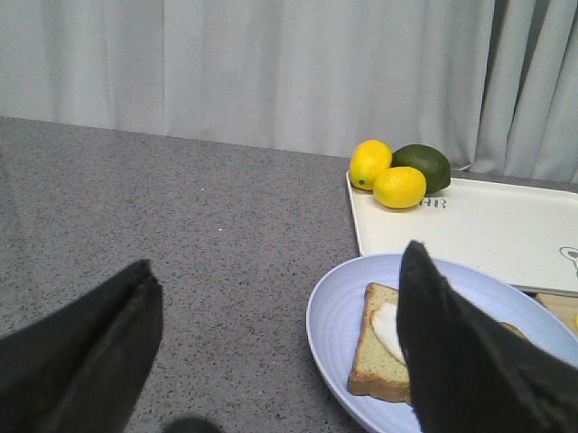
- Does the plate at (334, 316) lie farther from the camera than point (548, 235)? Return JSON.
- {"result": false}
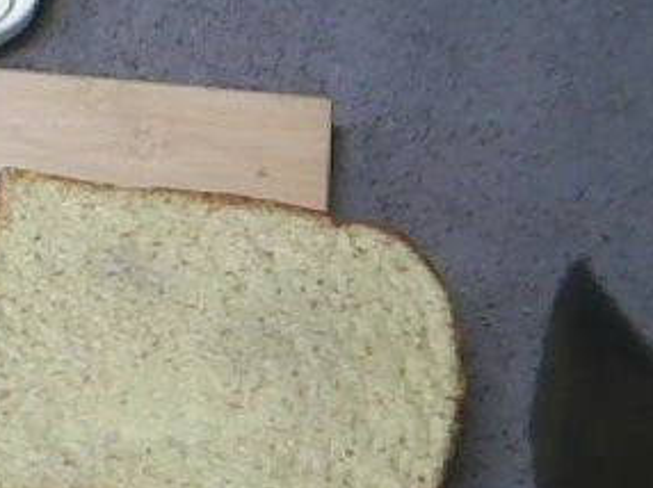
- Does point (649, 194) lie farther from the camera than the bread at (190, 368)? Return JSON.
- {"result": true}
